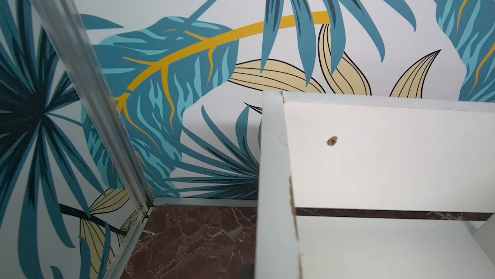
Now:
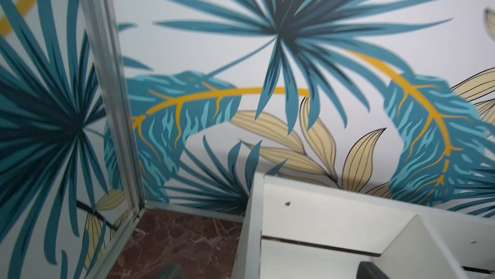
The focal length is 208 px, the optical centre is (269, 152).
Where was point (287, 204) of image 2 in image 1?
[332, 141]
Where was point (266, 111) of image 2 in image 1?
[273, 56]
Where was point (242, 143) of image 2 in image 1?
[249, 108]
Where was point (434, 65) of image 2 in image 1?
out of view
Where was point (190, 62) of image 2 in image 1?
[165, 5]
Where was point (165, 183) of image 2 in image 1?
[171, 175]
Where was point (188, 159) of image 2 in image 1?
[189, 141]
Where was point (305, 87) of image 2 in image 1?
[322, 10]
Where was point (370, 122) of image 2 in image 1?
[417, 45]
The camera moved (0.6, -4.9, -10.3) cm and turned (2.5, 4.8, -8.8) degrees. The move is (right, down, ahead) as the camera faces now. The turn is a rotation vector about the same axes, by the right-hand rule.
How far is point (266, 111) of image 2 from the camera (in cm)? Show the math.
In image 1: (273, 56)
Lens distortion: small, but non-square pixels can throw off triangulation
Depth by eye ≈ 45.6 cm
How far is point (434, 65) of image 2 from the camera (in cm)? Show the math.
In image 1: out of view, so can't triangulate
Depth by eye ≈ 40.6 cm
